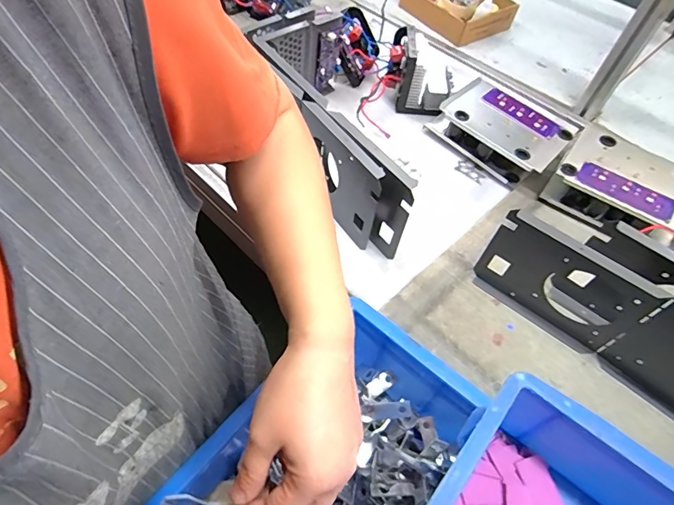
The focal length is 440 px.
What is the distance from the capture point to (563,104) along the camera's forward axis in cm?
90.5

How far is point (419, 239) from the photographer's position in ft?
2.268

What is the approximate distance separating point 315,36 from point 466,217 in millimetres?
405

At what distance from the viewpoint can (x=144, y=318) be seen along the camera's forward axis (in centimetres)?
22.7

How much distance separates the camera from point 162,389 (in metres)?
0.270

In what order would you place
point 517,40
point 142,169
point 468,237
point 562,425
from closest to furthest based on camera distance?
1. point 142,169
2. point 562,425
3. point 468,237
4. point 517,40

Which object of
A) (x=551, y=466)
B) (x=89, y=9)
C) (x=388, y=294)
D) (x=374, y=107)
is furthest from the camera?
(x=374, y=107)

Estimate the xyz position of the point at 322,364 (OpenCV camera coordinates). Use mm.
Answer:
(-9, 68, 268)

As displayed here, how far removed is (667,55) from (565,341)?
33.36 inches

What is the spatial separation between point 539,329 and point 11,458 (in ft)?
1.998

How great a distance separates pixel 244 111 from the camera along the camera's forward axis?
0.281 m

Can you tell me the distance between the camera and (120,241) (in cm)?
20.4

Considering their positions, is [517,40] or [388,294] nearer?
[388,294]

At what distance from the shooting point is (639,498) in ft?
1.084

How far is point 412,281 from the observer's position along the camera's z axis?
0.643m

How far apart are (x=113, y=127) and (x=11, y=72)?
0.143ft

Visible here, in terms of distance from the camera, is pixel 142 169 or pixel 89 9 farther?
pixel 142 169

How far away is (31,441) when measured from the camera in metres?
0.162

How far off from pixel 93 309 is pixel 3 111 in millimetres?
90

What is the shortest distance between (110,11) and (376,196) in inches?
16.38

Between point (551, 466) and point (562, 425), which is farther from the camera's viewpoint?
point (551, 466)

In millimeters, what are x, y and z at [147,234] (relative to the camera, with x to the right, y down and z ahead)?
(-97, -9, 220)

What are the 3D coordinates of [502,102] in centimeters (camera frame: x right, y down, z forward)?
(28.8, -26.3, 79.5)
